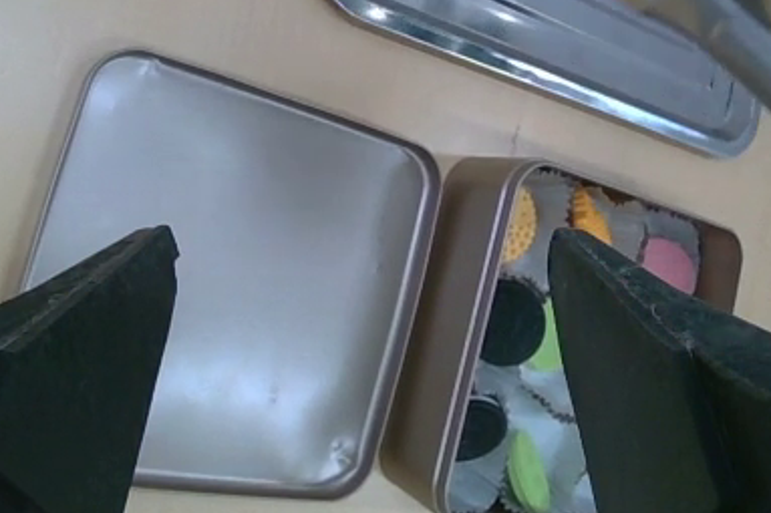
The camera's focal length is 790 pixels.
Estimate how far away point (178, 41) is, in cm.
35.3
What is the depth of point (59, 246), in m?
0.329
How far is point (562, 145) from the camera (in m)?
0.469
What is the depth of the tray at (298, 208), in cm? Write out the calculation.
Physical size ≈ 18.4 cm
Edge pixels: (163, 486), (279, 99)
Size in pixels = √((279 - 163)² + (486 - 99)²) = 404 px
Depth = focal length × physical size / size in pixels = 790 × 18.4 / 404 = 36.0 cm
